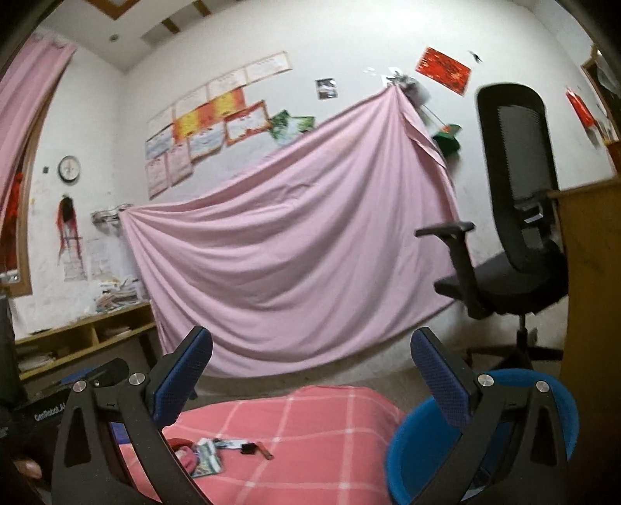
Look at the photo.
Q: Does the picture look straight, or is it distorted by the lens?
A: Distorted, with a wide-angle fisheye look
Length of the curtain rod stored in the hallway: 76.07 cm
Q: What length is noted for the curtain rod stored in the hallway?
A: The curtain rod's noted length is 76.07 cm.
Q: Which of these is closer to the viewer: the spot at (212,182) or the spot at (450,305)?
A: spot at (450,305)
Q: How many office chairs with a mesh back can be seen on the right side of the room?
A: Just one
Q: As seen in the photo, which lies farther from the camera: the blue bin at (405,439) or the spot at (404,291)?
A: spot at (404,291)
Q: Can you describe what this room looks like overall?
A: It is a room with white walls, seen through a wide-angle view with dark gripper fingers in the foreground. A large sheet of fabric hangs across the back wall below a cluster of papers, with an office chair and wooden furniture to the right and a low shelf to the left. A checked cloth with a few small items on it lies in front.
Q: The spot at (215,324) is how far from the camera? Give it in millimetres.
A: 1129
